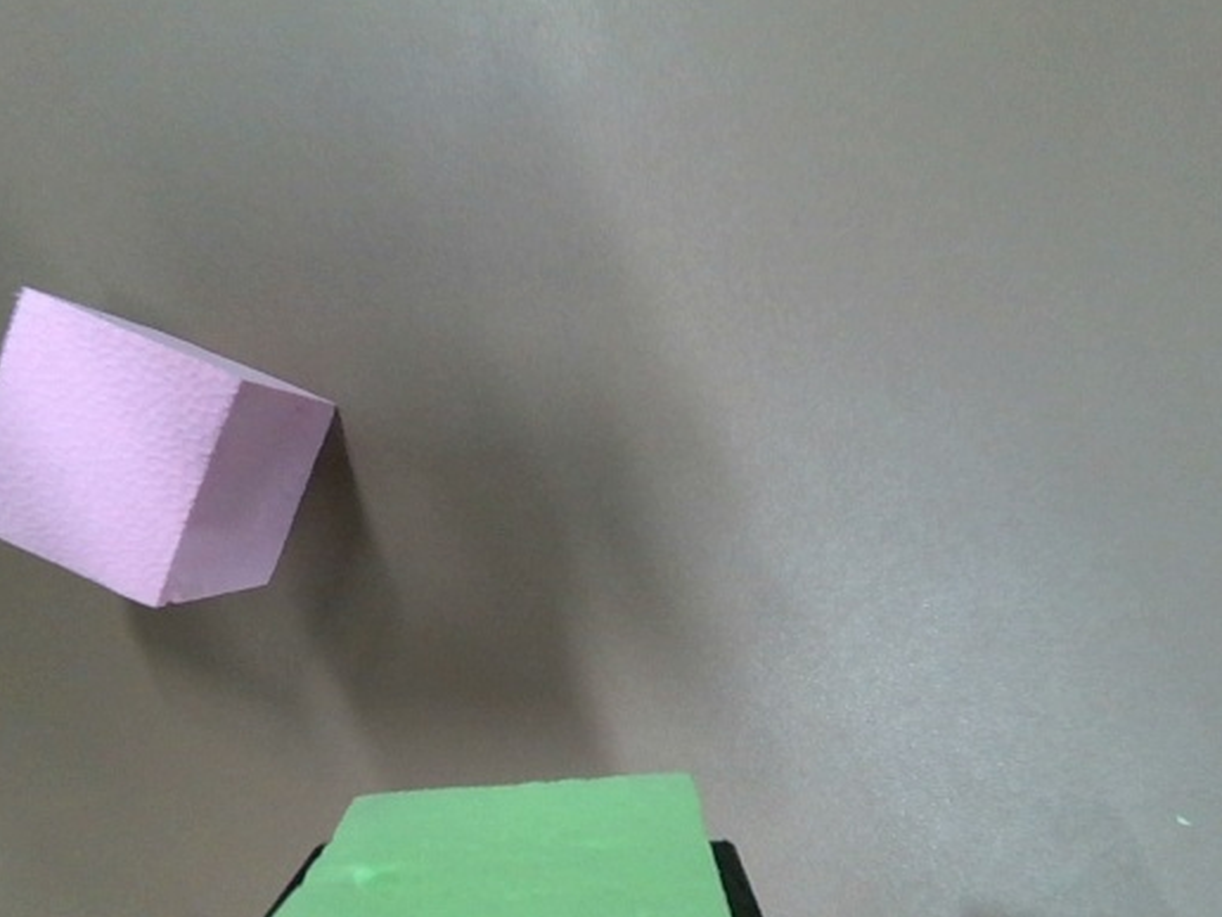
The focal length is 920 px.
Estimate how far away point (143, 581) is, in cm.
21.9
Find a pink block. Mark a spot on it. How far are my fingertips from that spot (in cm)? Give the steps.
Where the fingertips would meet: at (525, 877), depth ≈ 16.4 cm
Pink block: at (136, 458), depth ≈ 21.8 cm
Forward = object depth - fingertip depth = 21.8 - 16.4 = 5.4 cm
Right of the fingertips ≈ -9.7 cm
Down from the fingertips ≈ -8.0 cm
Straight-line distance = √(forward² + right² + down²) = √(5.4² + (-9.7)² + (-8.0)²) = 13.7 cm
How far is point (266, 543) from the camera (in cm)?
26.6
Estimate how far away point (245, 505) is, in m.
0.242
